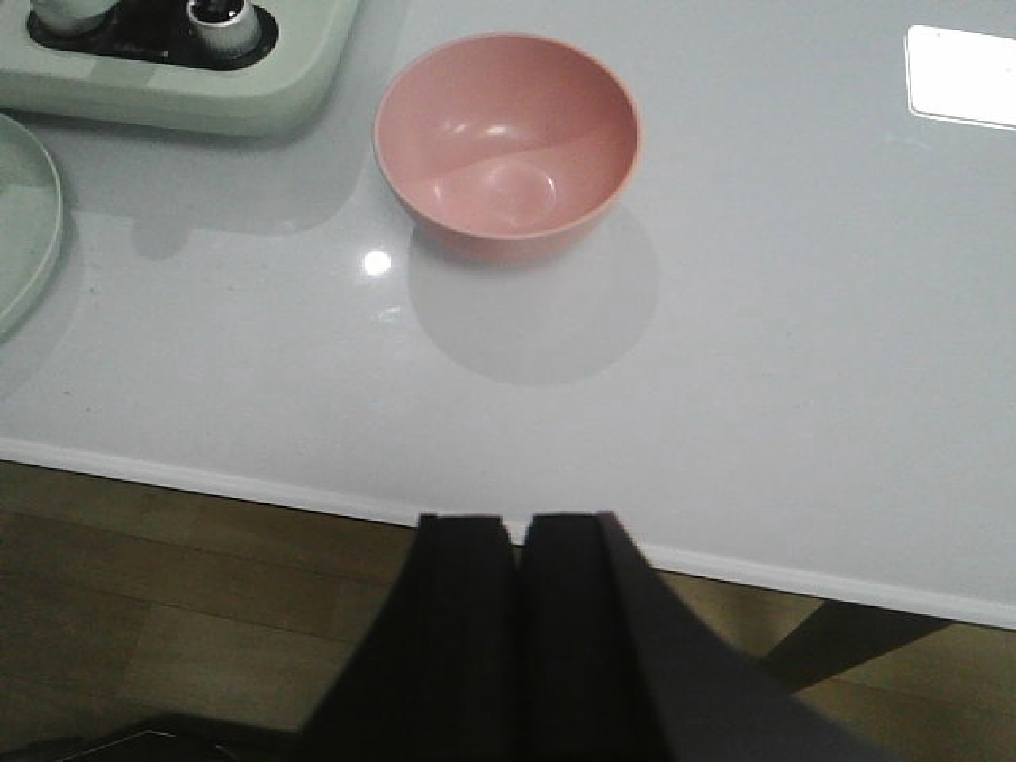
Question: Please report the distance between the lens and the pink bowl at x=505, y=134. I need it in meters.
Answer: 0.446 meters

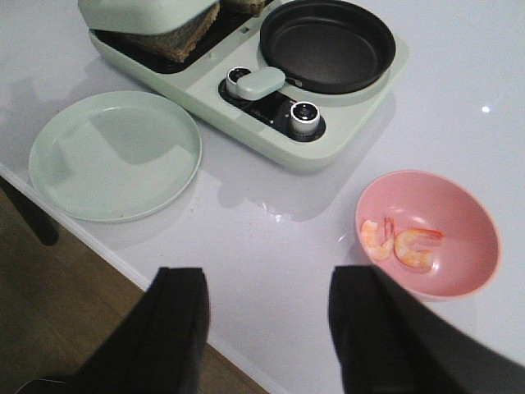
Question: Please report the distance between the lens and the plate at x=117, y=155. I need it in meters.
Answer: 0.467 meters

